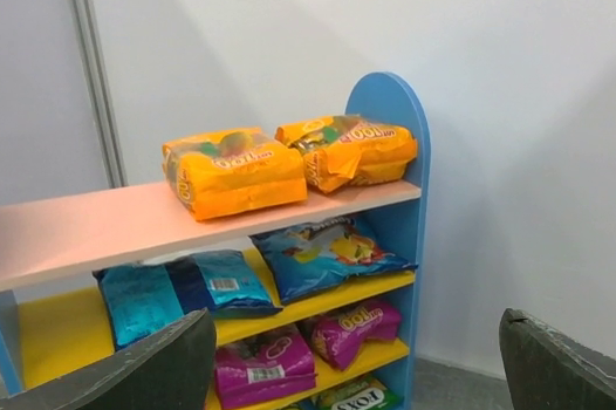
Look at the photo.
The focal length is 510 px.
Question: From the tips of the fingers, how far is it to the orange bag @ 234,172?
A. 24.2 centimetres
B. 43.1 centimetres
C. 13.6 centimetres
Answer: B

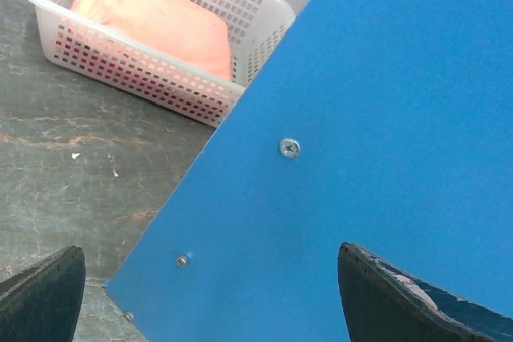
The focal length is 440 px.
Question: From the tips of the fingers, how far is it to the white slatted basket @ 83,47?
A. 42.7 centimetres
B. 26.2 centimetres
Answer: A

